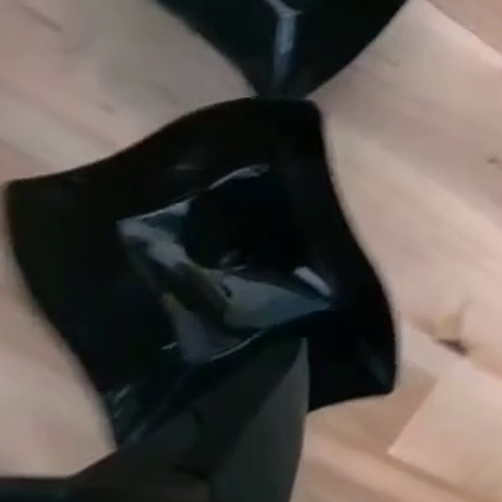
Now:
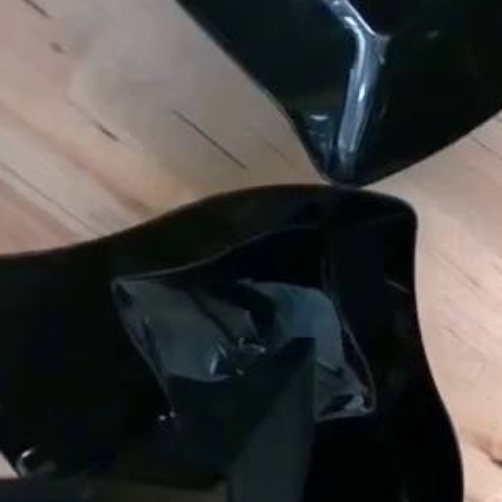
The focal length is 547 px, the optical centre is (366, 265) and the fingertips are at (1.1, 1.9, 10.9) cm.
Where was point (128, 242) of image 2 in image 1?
[126, 167]
